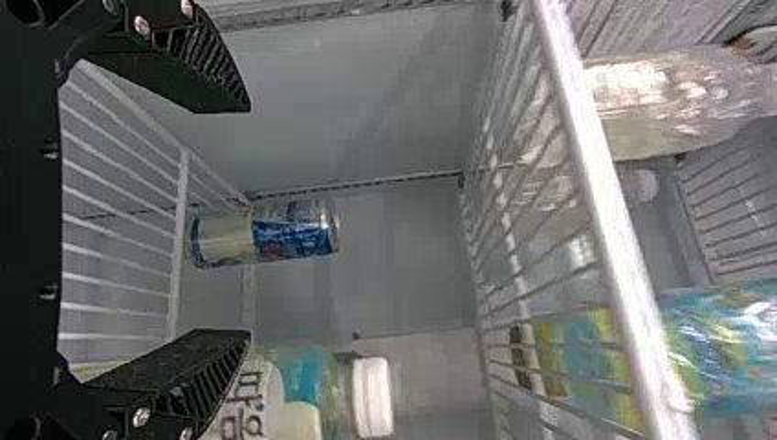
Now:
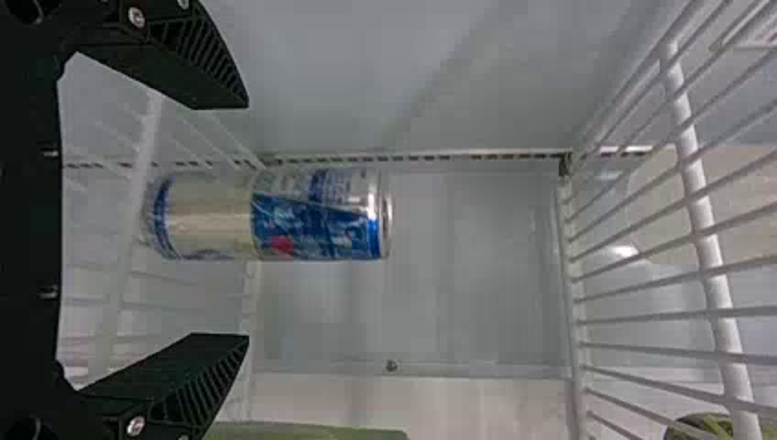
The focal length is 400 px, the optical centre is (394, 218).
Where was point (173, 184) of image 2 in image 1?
[201, 220]
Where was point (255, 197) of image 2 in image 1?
[254, 223]
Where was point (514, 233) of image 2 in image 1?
[433, 231]
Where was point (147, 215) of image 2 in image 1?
[187, 241]
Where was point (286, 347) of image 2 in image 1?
[278, 330]
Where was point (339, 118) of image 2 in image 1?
[301, 165]
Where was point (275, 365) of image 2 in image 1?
[272, 345]
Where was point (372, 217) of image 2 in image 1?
[325, 227]
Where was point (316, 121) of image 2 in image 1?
[285, 168]
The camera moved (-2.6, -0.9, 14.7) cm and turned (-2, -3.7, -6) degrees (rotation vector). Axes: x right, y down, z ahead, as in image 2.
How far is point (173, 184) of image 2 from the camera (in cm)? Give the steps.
Same point in image 1: (201, 220)
Lens distortion: small
With the camera's turn undone = (201, 220) rotated by (2, 3.7, 6) degrees = (233, 188)
Shift in x = 233 - 173 = 60 px
Pixels from centre = 233 - 394 = -161 px
Depth = (focal length * move right - pixels from centre * move ahead) / shift = (400 * (-2.6) - (-161) * 14.7) / 60 = (-1040 - (-2366.7)) / 60 = 1326.7 / 60 = 22.1 cm
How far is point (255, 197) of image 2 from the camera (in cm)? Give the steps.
Same point in image 1: (254, 223)
Lens distortion: small
With the camera's turn undone = (254, 223) rotated by (2, 3.7, 6) degrees = (283, 196)
Shift in x = 283 - 255 = 28 px
Pixels from centre = 283 - 394 = -111 px
Depth = (focal length * move right - pixels from centre * move ahead) / shift = (400 * (-2.6) - (-111) * 14.7) / 28 = (-1040 - (-1631.7)) / 28 = 591.7 / 28 = 21.1 cm
